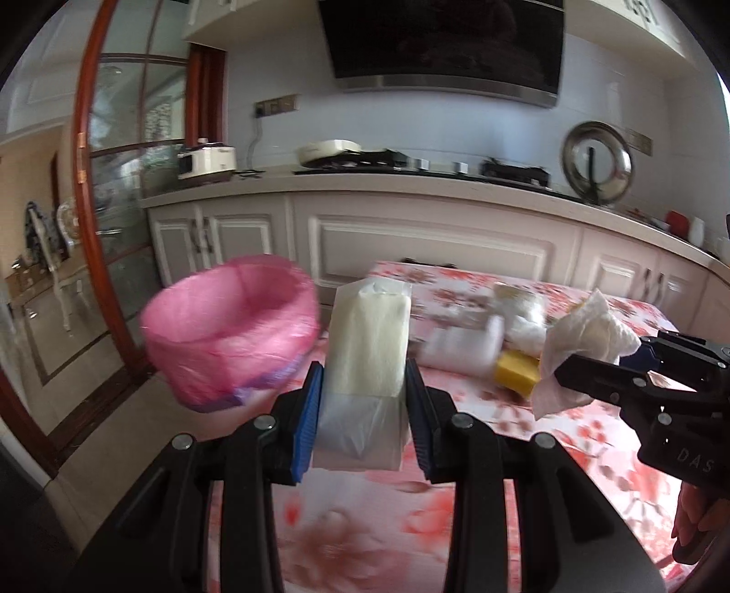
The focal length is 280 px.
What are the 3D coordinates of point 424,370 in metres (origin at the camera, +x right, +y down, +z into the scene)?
(0.071, 0.084, 0.325)

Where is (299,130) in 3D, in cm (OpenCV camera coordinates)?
(-30.5, -80.1, 112.9)

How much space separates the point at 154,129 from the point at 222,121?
0.401 m

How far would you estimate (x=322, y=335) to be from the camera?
1.289ft

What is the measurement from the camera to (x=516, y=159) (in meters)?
0.919

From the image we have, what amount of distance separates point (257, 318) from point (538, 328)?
12.48 inches

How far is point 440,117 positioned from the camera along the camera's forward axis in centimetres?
94.2

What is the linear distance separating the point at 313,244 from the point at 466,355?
54.4 centimetres

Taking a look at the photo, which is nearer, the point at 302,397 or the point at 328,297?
the point at 302,397

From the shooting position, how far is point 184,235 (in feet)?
2.862

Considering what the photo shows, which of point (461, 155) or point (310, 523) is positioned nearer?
point (310, 523)

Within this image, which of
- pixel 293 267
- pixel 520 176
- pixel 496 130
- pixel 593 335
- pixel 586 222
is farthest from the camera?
pixel 496 130

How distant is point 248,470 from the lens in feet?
0.189

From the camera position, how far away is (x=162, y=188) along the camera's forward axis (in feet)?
3.572

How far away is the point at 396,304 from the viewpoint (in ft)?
0.424

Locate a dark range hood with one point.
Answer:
(447, 41)

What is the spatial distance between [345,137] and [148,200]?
89.3 centimetres

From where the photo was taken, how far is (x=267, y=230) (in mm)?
760
